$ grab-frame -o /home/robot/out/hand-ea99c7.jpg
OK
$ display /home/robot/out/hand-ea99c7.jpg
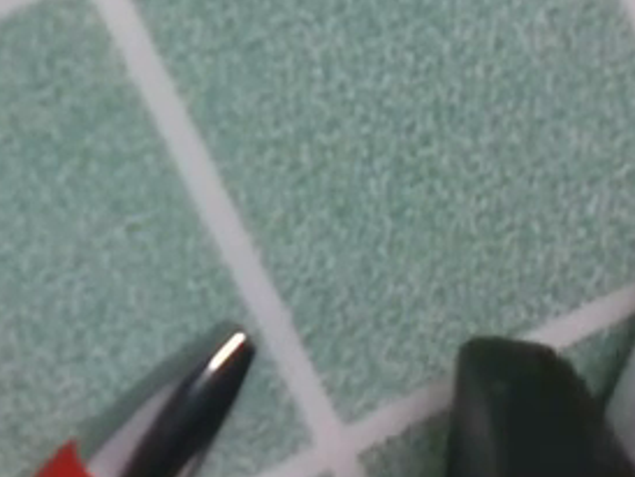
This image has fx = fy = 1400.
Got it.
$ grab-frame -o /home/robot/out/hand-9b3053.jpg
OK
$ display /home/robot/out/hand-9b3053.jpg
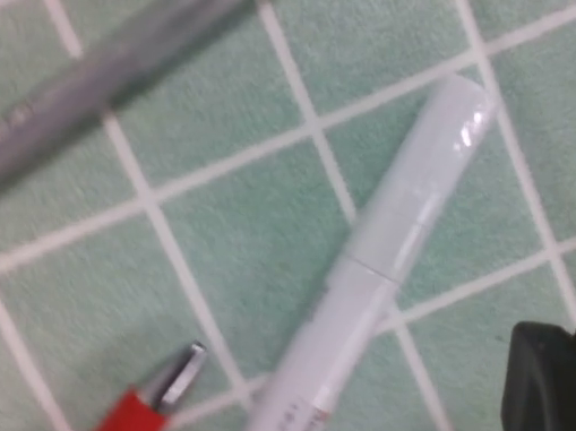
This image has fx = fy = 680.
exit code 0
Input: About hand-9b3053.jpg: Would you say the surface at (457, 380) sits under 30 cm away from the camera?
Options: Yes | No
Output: Yes
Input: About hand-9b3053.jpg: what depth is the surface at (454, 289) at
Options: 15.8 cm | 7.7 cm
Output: 15.8 cm
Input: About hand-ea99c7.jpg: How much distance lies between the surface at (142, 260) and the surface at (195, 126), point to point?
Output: 1.2 cm
